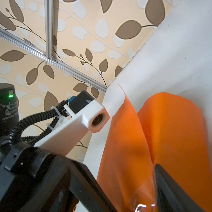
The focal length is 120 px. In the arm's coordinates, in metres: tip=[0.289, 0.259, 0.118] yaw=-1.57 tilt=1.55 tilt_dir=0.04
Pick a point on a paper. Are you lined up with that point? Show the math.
Paper: pixel (173, 128)
Going straight down, the gripper lands at: (205, 203)
Gap right in the image ≈ 0.039 m (as if seen from straight overhead; perspective puts the point's pixel left of the landing spot)
Gap up in the image ≈ 0.037 m
Image right, in the arm's axes = (cos(yaw), sin(yaw)) = (cos(-1.57), sin(-1.57)) = (0.001, -1.000)
Image up, in the arm's axes = (-sin(yaw), cos(yaw)) = (1.000, 0.001)
Move = gap right · image right + gap up · image up = 0.039 · (0.001, -1.000) + 0.037 · (1.000, 0.001) = (0.037, -0.039) m
Goal = tip + move = (0.289, 0.259) + (0.037, -0.039) = (0.326, 0.220) m
Distance to move = √(0.037² + (-0.039)²) = 0.054 m
Lined up (within 0.02 m)? 0.054 ≥ 0.02, so no
